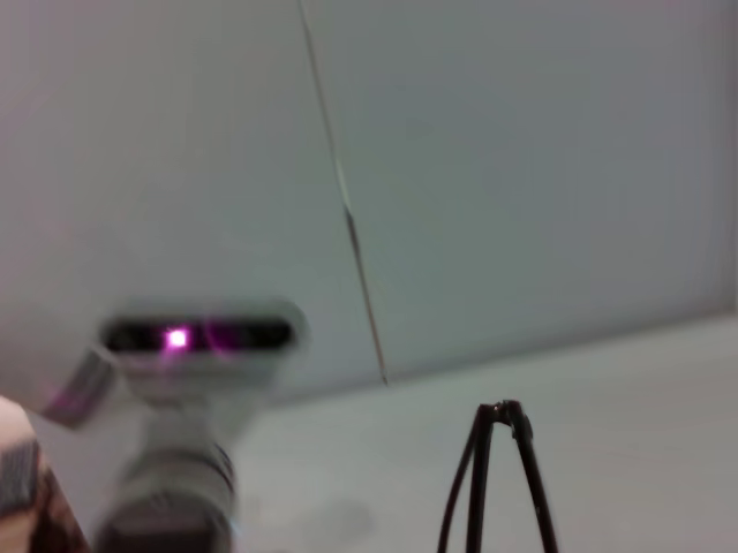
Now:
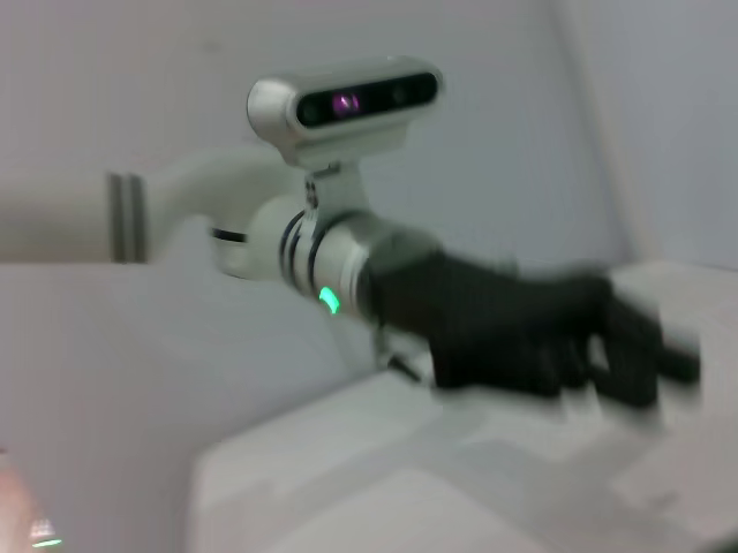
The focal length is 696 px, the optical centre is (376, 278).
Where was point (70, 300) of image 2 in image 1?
[84, 256]
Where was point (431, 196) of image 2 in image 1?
[492, 200]
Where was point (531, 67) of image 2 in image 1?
[642, 66]
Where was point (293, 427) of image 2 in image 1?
[297, 424]
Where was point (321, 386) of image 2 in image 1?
[335, 378]
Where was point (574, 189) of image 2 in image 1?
[660, 214]
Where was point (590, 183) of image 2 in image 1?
[681, 210]
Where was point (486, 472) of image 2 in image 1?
out of view
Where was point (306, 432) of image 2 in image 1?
[308, 436]
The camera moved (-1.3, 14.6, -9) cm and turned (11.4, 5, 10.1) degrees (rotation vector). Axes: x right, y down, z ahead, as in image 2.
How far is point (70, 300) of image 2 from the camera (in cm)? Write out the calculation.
Match in image 1: (84, 256)
Lens distortion: small
With the camera's turn undone = (84, 256) rotated by (-11.4, -5, -10.1) degrees = (16, 458)
Shift in y = 458 − 300 = 158 px
Pixels from centre = 458 − 278 = 180 px
Depth = (focal length × move down − pixels from centre × move ahead) / shift = (696 × 14.6 − 180 × (-9)) / 158 = (10161.6 − (-1620)) / 158 = 11781.6 / 158 = 74.6 cm
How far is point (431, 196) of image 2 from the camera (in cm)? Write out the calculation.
Match in image 1: (492, 200)
Lens distortion: small
With the camera's turn undone = (492, 200) rotated by (-11.4, -5, -10.1) degrees = (427, 325)
Shift in y = 325 − 196 = 129 px
Pixels from centre = 325 − 278 = 47 px
Depth = (focal length × move down − pixels from centre × move ahead) / shift = (696 × 14.6 − 47 × (-9)) / 129 = (10161.6 − (-423)) / 129 = 10584.6 / 129 = 82.1 cm
